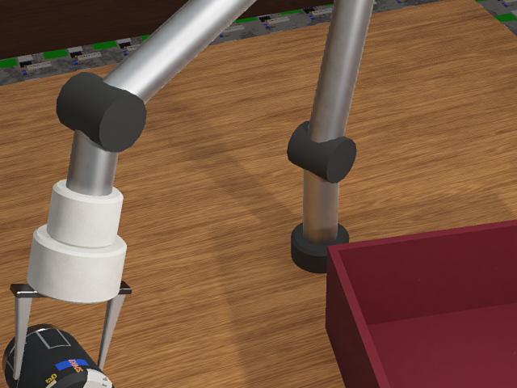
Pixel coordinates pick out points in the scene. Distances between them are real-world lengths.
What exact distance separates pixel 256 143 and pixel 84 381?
59.6cm

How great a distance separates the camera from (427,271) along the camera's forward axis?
106.9cm

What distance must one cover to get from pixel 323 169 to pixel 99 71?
605mm

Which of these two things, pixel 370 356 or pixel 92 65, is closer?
pixel 370 356

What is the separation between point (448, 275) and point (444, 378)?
113 millimetres

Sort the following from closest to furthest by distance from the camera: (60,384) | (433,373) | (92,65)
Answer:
(60,384) < (433,373) < (92,65)

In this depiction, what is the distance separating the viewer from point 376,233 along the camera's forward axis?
1.23m

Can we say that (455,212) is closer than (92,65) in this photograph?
Yes

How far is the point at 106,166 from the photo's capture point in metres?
0.85

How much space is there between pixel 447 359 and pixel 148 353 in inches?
12.74

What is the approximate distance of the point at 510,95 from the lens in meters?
1.48

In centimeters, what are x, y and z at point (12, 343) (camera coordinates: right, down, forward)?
(-23.3, 14.2, 93.7)

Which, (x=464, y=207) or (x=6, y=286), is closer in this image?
(x=6, y=286)

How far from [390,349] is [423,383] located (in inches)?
2.25

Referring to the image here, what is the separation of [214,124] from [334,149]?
1.306 feet

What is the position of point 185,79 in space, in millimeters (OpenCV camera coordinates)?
(-114, -178, 1535)

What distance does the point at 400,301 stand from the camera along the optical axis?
1090mm

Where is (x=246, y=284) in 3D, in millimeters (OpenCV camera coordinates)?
(-14, 107, 1163)

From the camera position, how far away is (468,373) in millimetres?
1044

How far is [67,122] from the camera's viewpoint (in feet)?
2.79

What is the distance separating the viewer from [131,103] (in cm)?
83.4

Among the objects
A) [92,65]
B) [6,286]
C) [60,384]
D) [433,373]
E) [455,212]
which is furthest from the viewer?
[92,65]

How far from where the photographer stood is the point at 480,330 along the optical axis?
1093 mm
